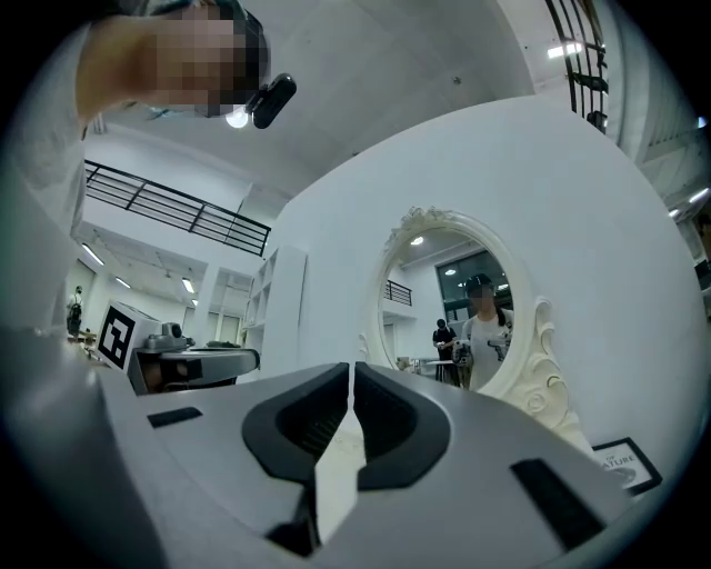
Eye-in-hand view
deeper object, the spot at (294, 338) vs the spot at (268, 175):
the spot at (268, 175)
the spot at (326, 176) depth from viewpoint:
177.0 centimeters
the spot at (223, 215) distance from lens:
305.6 centimeters
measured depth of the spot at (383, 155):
97.8 centimeters
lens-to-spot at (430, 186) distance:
62.8 centimeters
